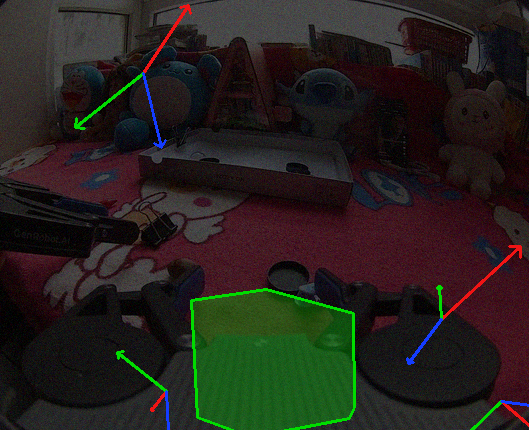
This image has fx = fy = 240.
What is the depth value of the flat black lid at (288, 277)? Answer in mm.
189
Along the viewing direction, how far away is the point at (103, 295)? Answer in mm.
74
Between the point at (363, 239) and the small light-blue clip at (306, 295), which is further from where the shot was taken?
point at (363, 239)
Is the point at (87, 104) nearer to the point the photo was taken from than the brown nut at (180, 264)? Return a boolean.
false
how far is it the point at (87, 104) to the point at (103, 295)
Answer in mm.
757
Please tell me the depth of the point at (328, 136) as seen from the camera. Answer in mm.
478
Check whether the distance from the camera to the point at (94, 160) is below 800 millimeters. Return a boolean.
true
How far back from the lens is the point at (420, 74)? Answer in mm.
432
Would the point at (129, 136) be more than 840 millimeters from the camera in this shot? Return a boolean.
false
